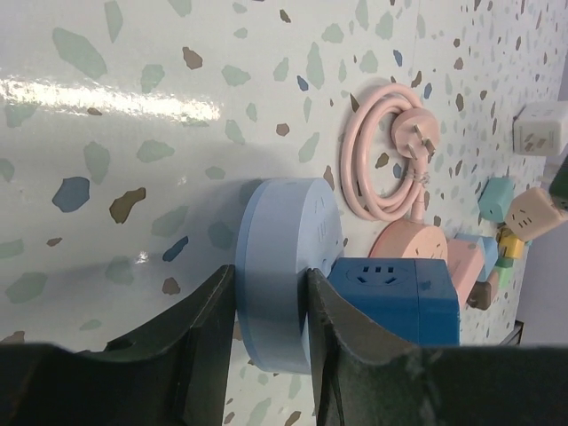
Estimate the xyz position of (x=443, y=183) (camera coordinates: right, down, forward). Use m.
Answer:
(0.164, -0.035, 0.367)

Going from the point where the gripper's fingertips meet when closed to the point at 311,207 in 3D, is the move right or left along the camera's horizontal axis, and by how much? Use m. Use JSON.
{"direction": "right", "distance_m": 0.019}

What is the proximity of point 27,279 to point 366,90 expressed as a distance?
0.231 m

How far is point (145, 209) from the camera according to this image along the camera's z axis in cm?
16.2

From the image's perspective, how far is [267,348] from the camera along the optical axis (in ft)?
0.482

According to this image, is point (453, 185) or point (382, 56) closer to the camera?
point (382, 56)

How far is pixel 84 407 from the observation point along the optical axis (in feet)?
0.143

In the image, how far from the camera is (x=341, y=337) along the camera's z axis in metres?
0.075

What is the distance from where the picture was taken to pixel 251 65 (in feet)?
0.611

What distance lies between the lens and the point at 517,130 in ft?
1.581

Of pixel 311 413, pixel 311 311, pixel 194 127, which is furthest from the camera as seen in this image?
pixel 311 413

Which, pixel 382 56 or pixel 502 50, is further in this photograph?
pixel 502 50

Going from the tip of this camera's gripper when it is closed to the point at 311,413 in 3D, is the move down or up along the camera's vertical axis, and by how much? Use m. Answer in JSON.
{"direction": "down", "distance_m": 0.137}

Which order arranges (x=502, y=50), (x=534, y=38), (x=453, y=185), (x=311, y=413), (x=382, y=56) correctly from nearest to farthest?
(x=382, y=56)
(x=311, y=413)
(x=453, y=185)
(x=502, y=50)
(x=534, y=38)

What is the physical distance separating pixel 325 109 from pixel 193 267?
0.132m

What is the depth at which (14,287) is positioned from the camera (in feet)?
0.437

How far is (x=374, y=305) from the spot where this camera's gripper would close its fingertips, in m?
0.051

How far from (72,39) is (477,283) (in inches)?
19.62

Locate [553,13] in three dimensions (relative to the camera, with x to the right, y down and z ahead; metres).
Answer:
(0.393, -0.301, 0.511)

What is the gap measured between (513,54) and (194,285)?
48.4 cm

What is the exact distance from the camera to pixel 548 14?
499mm

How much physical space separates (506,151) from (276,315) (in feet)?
1.584

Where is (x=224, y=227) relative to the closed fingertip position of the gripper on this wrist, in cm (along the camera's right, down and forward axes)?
(-2.8, -1.8, 4.5)

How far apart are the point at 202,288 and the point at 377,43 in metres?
0.226

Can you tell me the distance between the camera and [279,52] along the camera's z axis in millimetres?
196

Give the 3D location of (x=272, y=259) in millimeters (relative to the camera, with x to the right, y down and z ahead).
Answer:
(-7, 18, 139)
